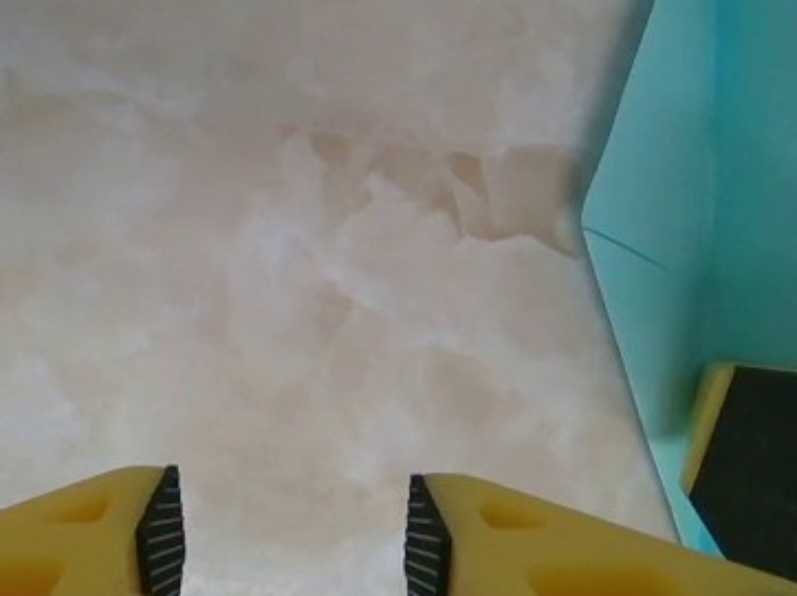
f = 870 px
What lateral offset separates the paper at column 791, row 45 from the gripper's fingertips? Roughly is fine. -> 140 mm right
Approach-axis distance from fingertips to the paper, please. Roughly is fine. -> 168 mm
